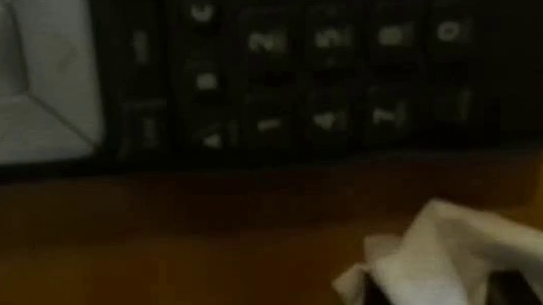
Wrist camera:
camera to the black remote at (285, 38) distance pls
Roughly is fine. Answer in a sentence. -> It's 117 millimeters away.
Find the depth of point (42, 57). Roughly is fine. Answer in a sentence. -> Its depth is about 115 millimeters.
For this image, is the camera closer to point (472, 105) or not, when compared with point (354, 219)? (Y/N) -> Y
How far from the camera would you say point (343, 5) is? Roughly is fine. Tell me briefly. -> Estimated at 116 millimeters.
